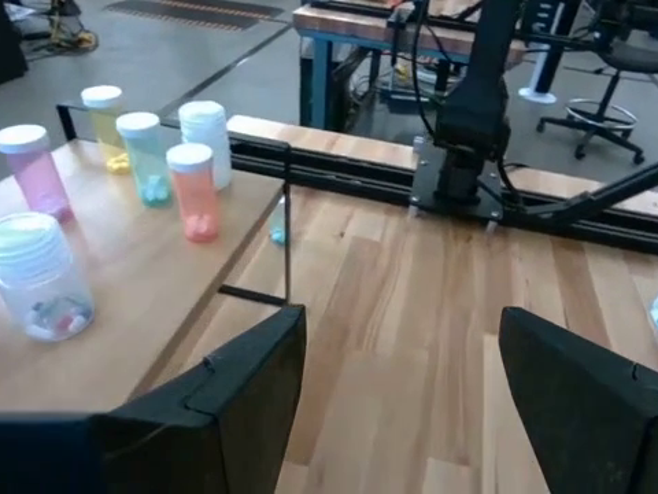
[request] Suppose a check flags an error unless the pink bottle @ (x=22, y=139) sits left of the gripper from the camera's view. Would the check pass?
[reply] yes
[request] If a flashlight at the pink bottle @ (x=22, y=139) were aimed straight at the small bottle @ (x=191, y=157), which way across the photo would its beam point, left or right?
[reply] right
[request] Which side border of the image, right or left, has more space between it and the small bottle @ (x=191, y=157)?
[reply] right
